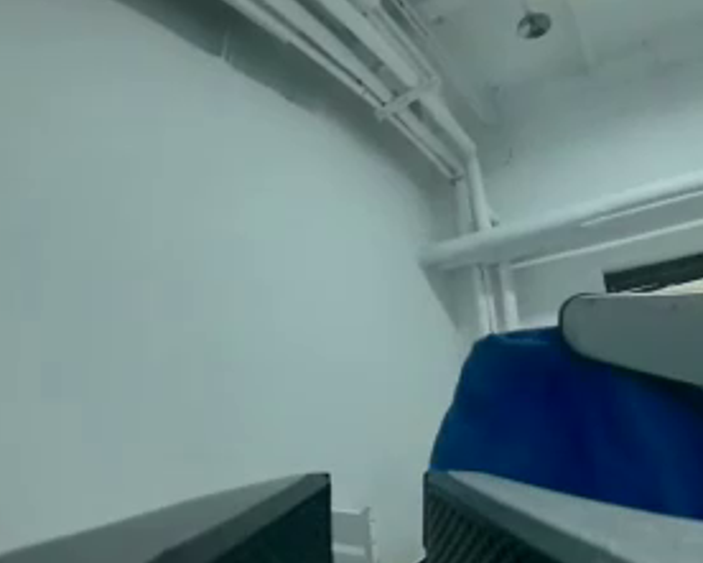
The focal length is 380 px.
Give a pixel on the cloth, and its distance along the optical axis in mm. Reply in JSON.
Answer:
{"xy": [607, 429], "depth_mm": 123}

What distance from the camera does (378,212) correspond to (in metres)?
2.31

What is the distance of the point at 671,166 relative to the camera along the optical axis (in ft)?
6.41

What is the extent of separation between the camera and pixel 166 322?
46.26 inches

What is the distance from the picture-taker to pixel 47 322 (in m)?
0.88

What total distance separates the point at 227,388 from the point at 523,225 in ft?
6.25

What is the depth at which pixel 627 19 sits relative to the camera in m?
1.93

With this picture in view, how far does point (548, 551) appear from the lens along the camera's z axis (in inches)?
2.35

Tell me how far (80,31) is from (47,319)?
103.9cm

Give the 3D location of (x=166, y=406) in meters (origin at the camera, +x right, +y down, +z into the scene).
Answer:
(-0.573, 0.386, 1.102)

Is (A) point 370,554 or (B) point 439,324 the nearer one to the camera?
(A) point 370,554

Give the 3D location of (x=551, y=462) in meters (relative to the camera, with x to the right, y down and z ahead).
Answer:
(0.079, 0.073, 0.134)

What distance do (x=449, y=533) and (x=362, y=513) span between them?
0.99m

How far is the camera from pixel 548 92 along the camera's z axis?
256.0 centimetres

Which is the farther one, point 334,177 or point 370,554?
point 334,177

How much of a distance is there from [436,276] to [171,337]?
6.468 feet

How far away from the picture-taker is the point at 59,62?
101.5cm

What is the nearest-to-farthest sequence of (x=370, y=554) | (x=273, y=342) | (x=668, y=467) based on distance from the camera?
(x=668, y=467)
(x=370, y=554)
(x=273, y=342)
